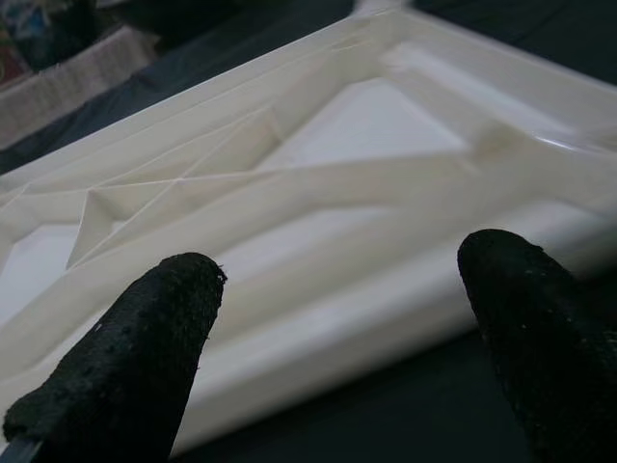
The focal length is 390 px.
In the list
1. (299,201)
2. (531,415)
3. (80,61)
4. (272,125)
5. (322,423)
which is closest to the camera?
(531,415)

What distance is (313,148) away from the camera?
0.857 ft

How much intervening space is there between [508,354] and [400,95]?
0.23 meters

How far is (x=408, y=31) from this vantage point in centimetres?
33.2

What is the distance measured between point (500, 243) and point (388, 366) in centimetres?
8.9

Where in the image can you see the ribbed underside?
(366, 124)

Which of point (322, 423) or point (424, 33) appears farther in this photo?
point (424, 33)

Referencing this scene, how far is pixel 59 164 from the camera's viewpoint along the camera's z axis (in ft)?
1.28

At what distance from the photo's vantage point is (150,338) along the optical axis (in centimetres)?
6.6

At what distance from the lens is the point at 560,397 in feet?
0.20

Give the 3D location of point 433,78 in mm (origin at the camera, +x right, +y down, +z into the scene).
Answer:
(84, -105, 265)

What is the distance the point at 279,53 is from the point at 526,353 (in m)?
0.36

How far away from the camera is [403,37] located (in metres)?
0.33

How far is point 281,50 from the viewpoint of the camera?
369 mm

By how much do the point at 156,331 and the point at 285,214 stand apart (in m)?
0.15

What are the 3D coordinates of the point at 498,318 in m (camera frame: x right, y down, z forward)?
(0.039, 0.018, 0.079)

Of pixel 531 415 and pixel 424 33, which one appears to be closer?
pixel 531 415

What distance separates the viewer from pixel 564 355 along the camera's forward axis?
0.06 meters
